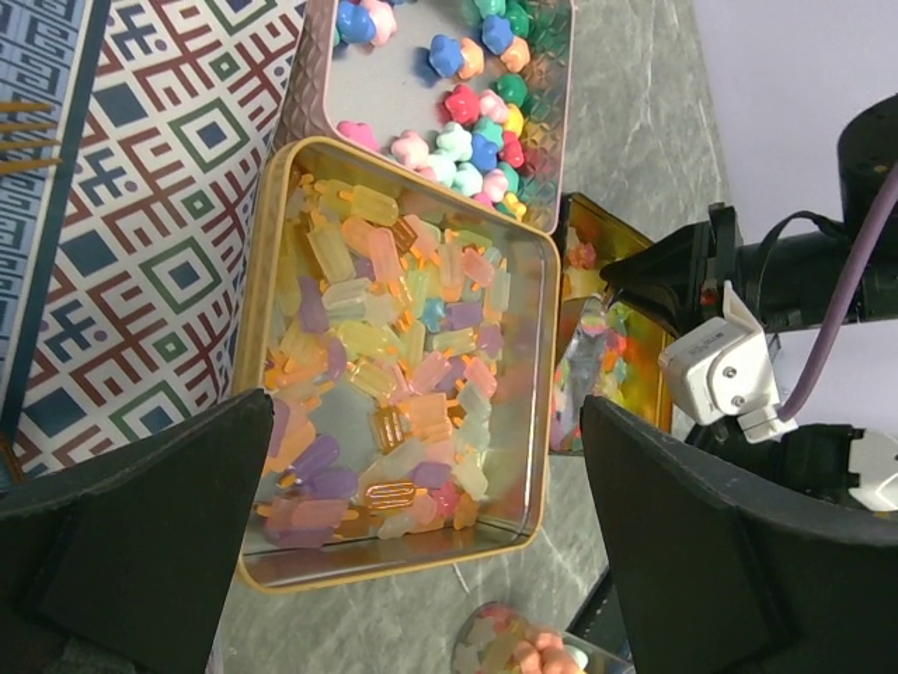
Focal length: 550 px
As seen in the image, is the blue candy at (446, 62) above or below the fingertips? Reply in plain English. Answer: In the image, the blue candy at (446, 62) is above the fingertips.
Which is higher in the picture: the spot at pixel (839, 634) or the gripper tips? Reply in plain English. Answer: In the picture, the gripper tips appear higher than the spot at pixel (839, 634).
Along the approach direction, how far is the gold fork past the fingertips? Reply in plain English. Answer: Roughly 9.2 cm ahead of the tips.
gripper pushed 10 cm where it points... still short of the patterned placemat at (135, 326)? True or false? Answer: False
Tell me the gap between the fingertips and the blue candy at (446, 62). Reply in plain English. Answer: About 25.3 cm from the blue candy at (446, 62).
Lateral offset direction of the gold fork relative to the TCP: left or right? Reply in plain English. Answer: Hmm, left.
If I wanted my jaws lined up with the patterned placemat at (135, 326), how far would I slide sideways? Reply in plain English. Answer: Something like 12.2 cm to the left.
